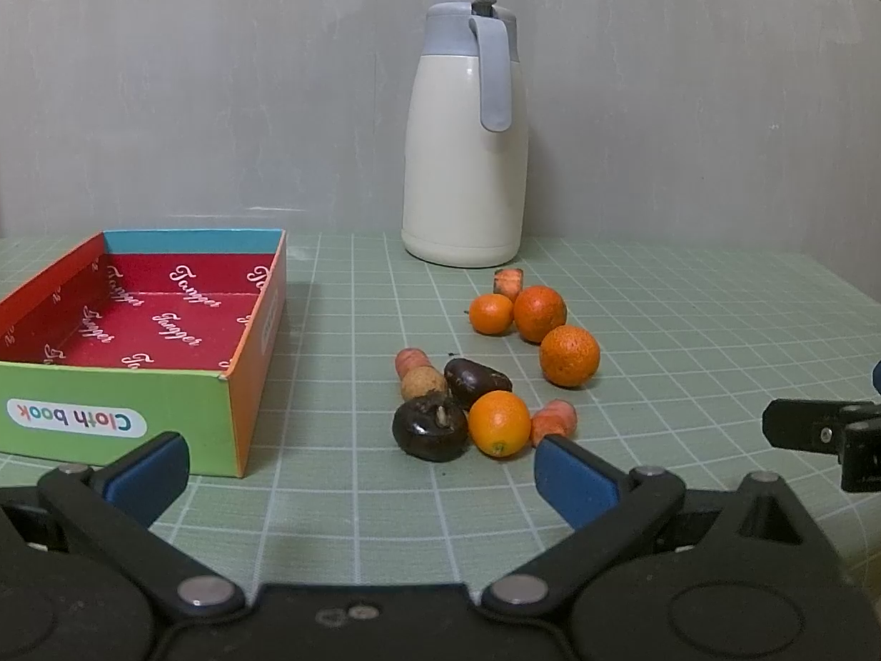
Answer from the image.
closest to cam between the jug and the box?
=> The box
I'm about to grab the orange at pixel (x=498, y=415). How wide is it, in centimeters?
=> 3.1 cm
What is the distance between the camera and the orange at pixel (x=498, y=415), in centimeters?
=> 25.0 cm
